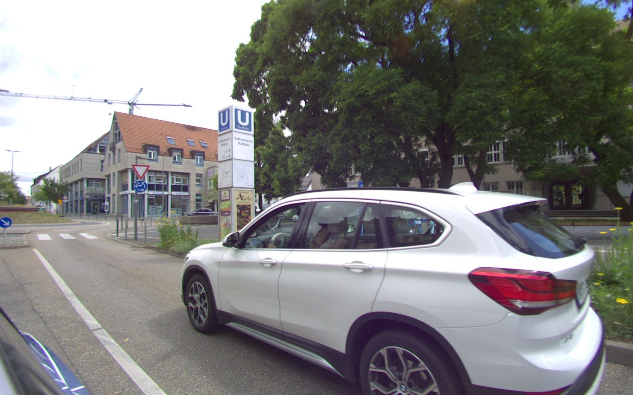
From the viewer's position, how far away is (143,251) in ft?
37.1

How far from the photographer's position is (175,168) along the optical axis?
5269 cm

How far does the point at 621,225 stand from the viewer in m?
1.57

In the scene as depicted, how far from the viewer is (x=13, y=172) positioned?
3366cm

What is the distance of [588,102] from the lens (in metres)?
10.0

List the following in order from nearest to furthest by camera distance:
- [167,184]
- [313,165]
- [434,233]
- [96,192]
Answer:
[434,233]
[313,165]
[167,184]
[96,192]

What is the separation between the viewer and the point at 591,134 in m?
10.6

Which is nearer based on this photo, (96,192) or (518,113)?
(518,113)

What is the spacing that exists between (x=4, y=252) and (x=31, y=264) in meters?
4.35

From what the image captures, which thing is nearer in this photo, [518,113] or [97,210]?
[518,113]

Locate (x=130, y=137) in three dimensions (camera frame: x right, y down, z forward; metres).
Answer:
(-28.04, -8.95, 51.03)

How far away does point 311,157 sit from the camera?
14.2 m

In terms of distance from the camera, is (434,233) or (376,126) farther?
(376,126)

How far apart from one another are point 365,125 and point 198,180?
52.8 m

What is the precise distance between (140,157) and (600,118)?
52171mm

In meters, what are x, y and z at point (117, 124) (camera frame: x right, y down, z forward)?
(-30.20, -10.89, 51.31)

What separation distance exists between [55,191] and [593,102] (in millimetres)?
70342

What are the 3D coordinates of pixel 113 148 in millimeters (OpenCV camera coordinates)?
(-31313, -7294, 51896)

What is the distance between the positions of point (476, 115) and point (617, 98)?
414 cm

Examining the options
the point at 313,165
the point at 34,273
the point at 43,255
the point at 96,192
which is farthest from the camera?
the point at 96,192

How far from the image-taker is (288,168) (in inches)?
687

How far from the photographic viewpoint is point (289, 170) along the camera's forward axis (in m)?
17.4

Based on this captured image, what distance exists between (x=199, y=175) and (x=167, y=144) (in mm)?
7129
